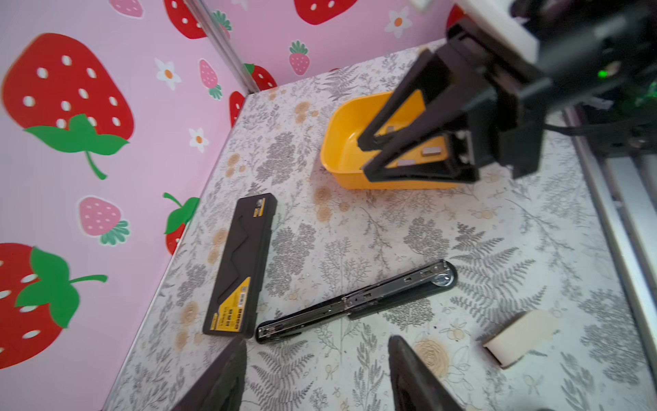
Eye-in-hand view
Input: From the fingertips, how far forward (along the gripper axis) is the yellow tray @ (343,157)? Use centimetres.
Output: Estimated 39 centimetres.
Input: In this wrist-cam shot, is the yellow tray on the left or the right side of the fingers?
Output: From what I can see, right.
